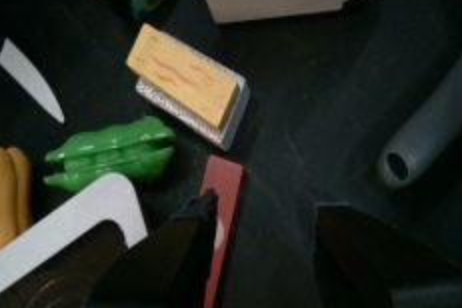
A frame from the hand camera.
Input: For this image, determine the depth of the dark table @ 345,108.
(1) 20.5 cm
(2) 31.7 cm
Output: 1
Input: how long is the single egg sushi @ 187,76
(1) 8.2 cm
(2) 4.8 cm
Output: 1
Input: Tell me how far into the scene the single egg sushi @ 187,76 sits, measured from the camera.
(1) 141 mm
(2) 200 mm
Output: 2
